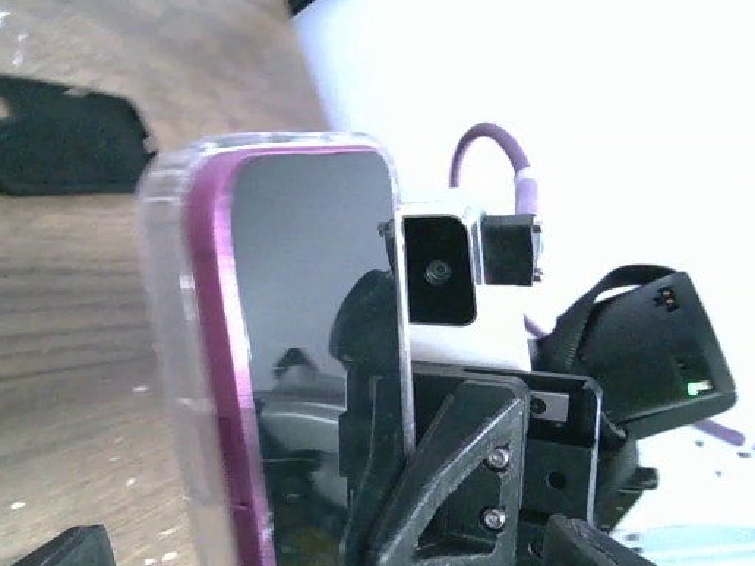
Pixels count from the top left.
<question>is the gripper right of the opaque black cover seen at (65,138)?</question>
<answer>yep</answer>
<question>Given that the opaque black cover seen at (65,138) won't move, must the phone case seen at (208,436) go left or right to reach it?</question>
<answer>left</answer>
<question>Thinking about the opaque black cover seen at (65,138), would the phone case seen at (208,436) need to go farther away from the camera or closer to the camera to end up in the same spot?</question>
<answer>farther</answer>
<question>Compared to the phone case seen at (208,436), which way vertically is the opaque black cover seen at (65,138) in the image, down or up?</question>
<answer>up</answer>
